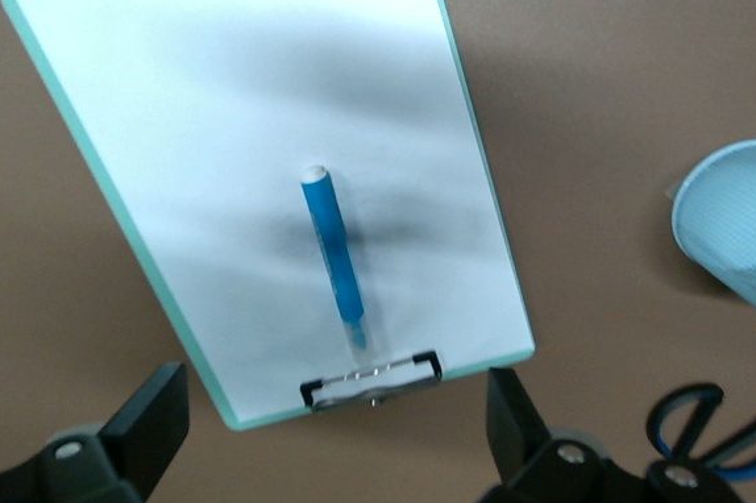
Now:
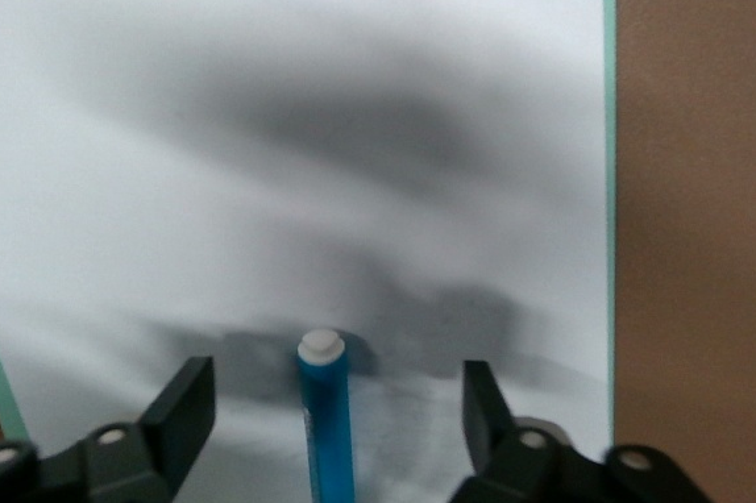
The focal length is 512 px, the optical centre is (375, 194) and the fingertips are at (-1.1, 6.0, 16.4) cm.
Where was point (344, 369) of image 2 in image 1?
[330, 184]
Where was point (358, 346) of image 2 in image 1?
[335, 174]
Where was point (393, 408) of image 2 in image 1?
[365, 210]
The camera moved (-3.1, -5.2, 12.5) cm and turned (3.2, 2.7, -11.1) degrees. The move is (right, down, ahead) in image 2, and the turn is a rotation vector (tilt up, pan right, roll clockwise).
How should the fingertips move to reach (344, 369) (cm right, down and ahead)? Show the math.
Same point in image 1: (330, 184)
Lens distortion: small
Without the rotation = (330, 184) rotated by (-3.2, -2.7, 11.1) degrees = (306, 202)
Disparity in y = 202 − 369 = -167 px
Pixels from centre = 202 − 194 = 8 px
Depth = (focal length × move down − pixels from centre × move ahead) / disparity = (512 × (-5.2) − 8 × 12.5) / (-167) = (-2662.4 − 100) / (-167) = -2762.4 / (-167) = 16.5 cm
Right of the camera = (x − centre x) × depth / focal length = (344 − 375) × 16.5 / 512 = -1.0 cm
Down from the camera = (y − centre y) × depth / focal length = (369 − 194) × 16.5 / 512 = 5.6 cm
From the fingertips = (right, down, depth) − fingertips = (-1.0, 5.6, 16.5) − (-1.1, 6.0, 16.4) = (0.1, -0.4, 0.1) cm
Would the fingertips close on that exact spot? yes
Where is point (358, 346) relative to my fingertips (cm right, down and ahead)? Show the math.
Same point in image 1: (335, 174)
Lens distortion: small
Without the rotation = (335, 174) rotated by (-3.2, -2.7, 11.1) degrees = (313, 193)
Disparity in y = 193 − 346 = -153 px
Pixels from centre = 193 − 194 = -1 px
Depth = (focal length × move down − pixels from centre × move ahead) / disparity = (512 × (-5.2) − (-1) × 12.5) / (-153) = (-2662.4 − (-12.5)) / (-153) = -2649.9 / (-153) = 17.3 cm
Right of the camera = (x − centre x) × depth / focal length = (358 − 375) × 17.3 / 512 = -0.6 cm
Down from the camera = (y − centre y) × depth / focal length = (346 − 194) × 17.3 / 512 = 5.1 cm
From the fingertips = (right, down, depth) − fingertips = (-0.6, 5.1, 17.3) − (-1.1, 6.0, 16.4) = (0.5, -0.9, 0.9) cm
Would the fingertips close on that exact spot? maybe
